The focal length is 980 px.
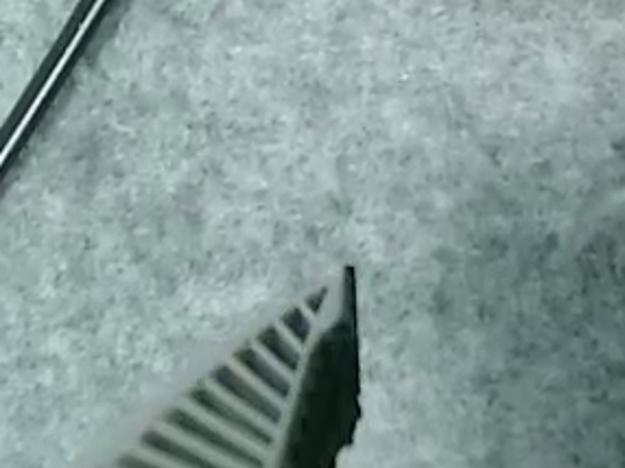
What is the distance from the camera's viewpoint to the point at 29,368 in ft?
0.644

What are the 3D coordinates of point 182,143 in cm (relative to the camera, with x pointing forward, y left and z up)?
(18.9, 2.4, 1.7)

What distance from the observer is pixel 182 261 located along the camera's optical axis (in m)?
0.187

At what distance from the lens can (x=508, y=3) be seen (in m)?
0.169

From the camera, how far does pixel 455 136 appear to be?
6.74 inches

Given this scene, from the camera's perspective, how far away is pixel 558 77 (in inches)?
6.52

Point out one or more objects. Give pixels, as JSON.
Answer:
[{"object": "cable", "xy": [46, 92]}]

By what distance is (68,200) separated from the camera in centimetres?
19.6

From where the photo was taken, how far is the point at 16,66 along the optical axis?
0.664 ft

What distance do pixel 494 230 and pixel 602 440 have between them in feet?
0.126

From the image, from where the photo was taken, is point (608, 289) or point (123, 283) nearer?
point (608, 289)

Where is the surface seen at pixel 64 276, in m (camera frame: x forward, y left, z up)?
(0.195, 0.046, -0.007)

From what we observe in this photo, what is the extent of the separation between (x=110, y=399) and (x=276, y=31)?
73 mm

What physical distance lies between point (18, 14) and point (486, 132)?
0.321 feet

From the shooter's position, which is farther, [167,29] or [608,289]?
[167,29]

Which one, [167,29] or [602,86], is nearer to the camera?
[602,86]

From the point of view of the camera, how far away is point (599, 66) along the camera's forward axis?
163mm
